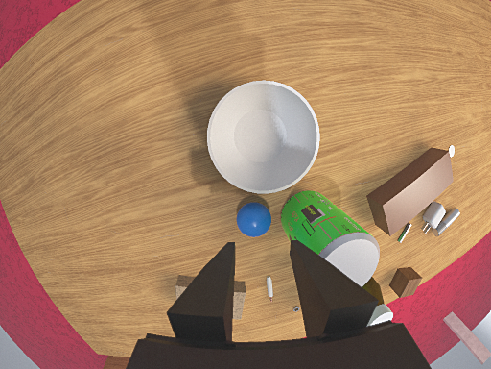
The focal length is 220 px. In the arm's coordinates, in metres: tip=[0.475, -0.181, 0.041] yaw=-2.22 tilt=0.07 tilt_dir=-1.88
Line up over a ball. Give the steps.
Ball: pixel (253, 219)
Spot straight below the gripper: (249, 195)
Error right in the picture ≈ 0.001 m
Error up in the picture ≈ -0.016 m
Picture right, in the arm's axes = (cos(yaw), sin(yaw)) = (cos(-2.22), sin(-2.22)) = (-0.605, -0.797)
Picture up, in the arm's axes = (-sin(yaw), cos(yaw)) = (0.797, -0.605)
Move = error right × picture right + error up × picture up = 0.001 × (-0.605, -0.797) + (-0.016) × (0.797, -0.605) = (-0.013, 0.009) m
Goal = tip + move = (0.475, -0.181) + (-0.013, 0.009) = (0.462, -0.172) m
Length of the move = √((-0.013)² + 0.009²) = 0.016 m
Lined up before the move (within 0.02 m)? 0.016 < 0.02, so yes
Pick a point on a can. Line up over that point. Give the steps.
Can: pixel (331, 234)
Spot straight below the gripper: (249, 195)
Error right in the picture ≈ 0.054 m
Error up in the picture ≈ 0.000 m
Picture right, in the arm's axes = (cos(yaw), sin(yaw)) = (cos(-2.22), sin(-2.22)) = (-0.605, -0.797)
Picture up, in the arm's axes = (-sin(yaw), cos(yaw)) = (0.797, -0.605)
Move = error right × picture right + error up × picture up = 0.054 × (-0.605, -0.797) + 0.000 × (0.797, -0.605) = (-0.033, -0.043) m
Goal = tip + move = (0.475, -0.181) + (-0.033, -0.043) = (0.442, -0.224) m
Length of the move = √((-0.033)² + (-0.043)²) = 0.054 m
Lined up before the move (within 0.02 m)? 0.054 ≥ 0.02, so no
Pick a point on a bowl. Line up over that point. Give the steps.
Bowl: pixel (263, 137)
Spot straight below the gripper: (249, 195)
Error right in the picture ≈ 0.016 m
Error up in the picture ≈ 0.067 m
Picture right, in the arm's axes = (cos(yaw), sin(yaw)) = (cos(-2.22), sin(-2.22)) = (-0.605, -0.797)
Picture up, in the arm's axes = (-sin(yaw), cos(yaw)) = (0.797, -0.605)
Move = error right × picture right + error up × picture up = 0.016 × (-0.605, -0.797) + 0.067 × (0.797, -0.605) = (0.044, -0.053) m
Goal = tip + move = (0.475, -0.181) + (0.044, -0.053) = (0.519, -0.234) m
Length of the move = √(0.044² + (-0.053)²) = 0.069 m
Lined up before the move (within 0.02 m)? 0.069 ≥ 0.02, so no
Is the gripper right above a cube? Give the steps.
Cube: pixel (405, 282)
Spot straight below the gripper: (249, 195)
Error right in the picture ≈ 0.267 m
Error up in the picture ≈ -0.163 m
Picture right, in the arm's axes = (cos(yaw), sin(yaw)) = (cos(-2.22), sin(-2.22)) = (-0.605, -0.797)
Picture up, in the arm's axes = (-sin(yaw), cos(yaw)) = (0.797, -0.605)
Move = error right × picture right + error up × picture up = 0.267 × (-0.605, -0.797) + (-0.163) × (0.797, -0.605) = (-0.291, -0.114) m
Goal = tip + move = (0.475, -0.181) + (-0.291, -0.114) = (0.184, -0.295) m
Length of the move = √((-0.291)² + (-0.114)²) = 0.313 m
Lined up (within 0.02 m)? 0.313 ≥ 0.02, so no
